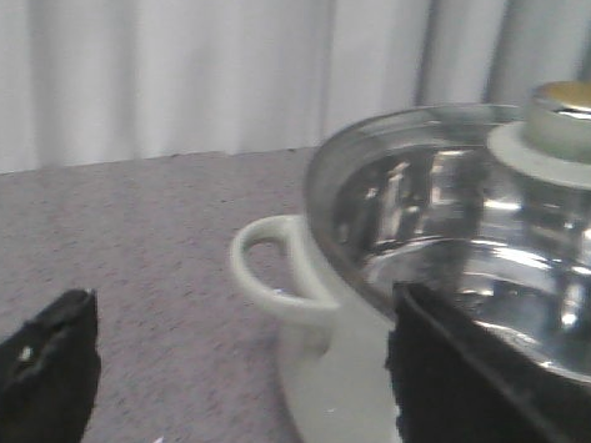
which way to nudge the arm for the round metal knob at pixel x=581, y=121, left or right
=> right
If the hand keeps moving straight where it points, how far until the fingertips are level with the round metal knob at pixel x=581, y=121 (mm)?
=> 164 millimeters
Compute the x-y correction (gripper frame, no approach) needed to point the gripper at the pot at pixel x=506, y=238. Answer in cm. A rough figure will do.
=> 18 centimeters right; 11 centimeters down
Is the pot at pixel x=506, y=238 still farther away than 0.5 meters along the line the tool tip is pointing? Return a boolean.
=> false
